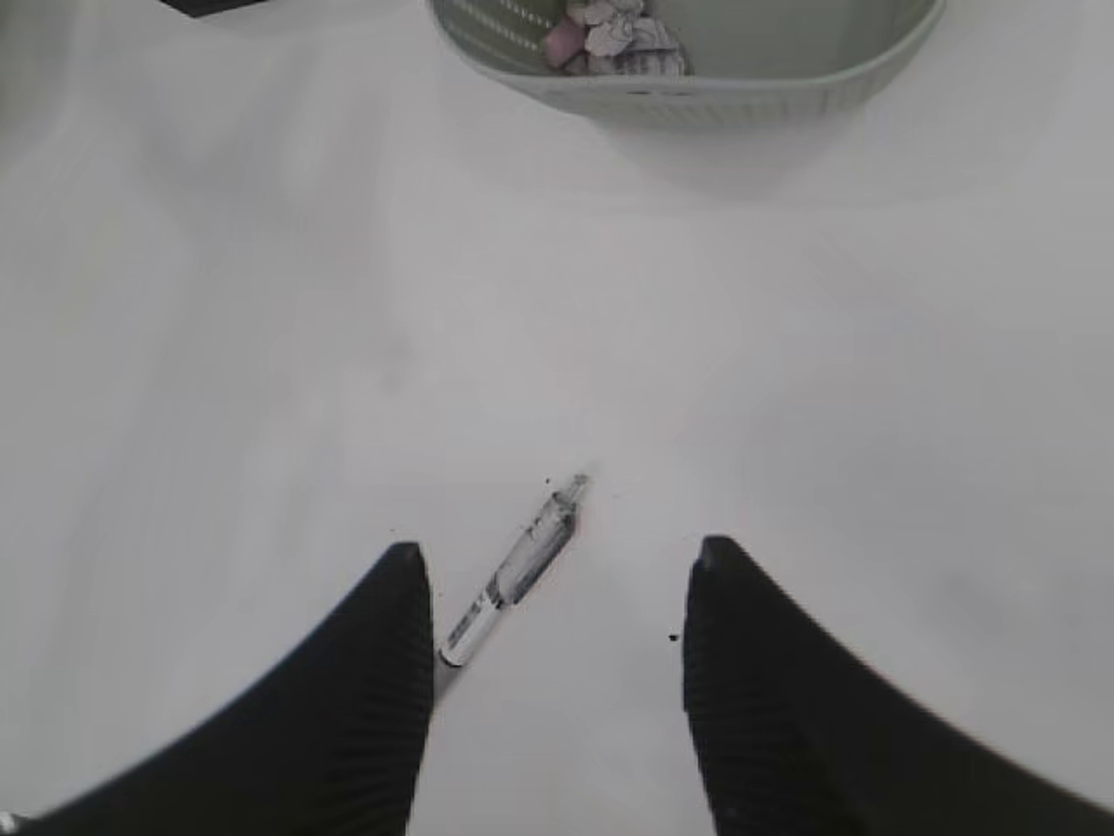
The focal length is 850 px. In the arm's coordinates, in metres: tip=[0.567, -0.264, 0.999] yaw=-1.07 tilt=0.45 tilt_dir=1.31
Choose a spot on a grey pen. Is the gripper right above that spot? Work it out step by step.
Grey pen: at (550, 530)
Spot straight below the gripper: (728, 387)
Error right in the image ~ -0.066 m
Error up in the image ~ -0.058 m
Image right, in the arm's axes = (cos(yaw), sin(yaw)) = (cos(-1.07), sin(-1.07)) = (0.480, -0.877)
Image up, in the arm's axes = (-sin(yaw), cos(yaw)) = (0.877, 0.480)
Move = error right * image right + error up * image up = -0.066 * (0.480, -0.877) + (-0.058) * (0.877, 0.480) = (-0.083, 0.030) m
Goal = tip + move = (0.567, -0.264) + (-0.083, 0.030) = (0.484, -0.234) m
Distance to move = sqrt((-0.083)**2 + 0.030**2) = 0.088 m
Lined up (within 0.02 m)? 0.088 >= 0.02, so no
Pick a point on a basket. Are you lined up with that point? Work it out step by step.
Basket: at (768, 60)
Spot straight below the gripper: (728, 387)
Error right in the image ~ 0.010 m
Error up in the image ~ 0.120 m
Image right, in the arm's axes = (cos(yaw), sin(yaw)) = (cos(-1.07), sin(-1.07)) = (0.480, -0.877)
Image up, in the arm's axes = (-sin(yaw), cos(yaw)) = (0.877, 0.480)
Move = error right * image right + error up * image up = 0.010 * (0.480, -0.877) + 0.120 * (0.877, 0.480) = (0.110, 0.049) m
Goal = tip + move = (0.567, -0.264) + (0.110, 0.049) = (0.677, -0.215) m
Distance to move = sqrt(0.110**2 + 0.049**2) = 0.120 m
Lined up (within 0.02 m)? 0.120 >= 0.02, so no
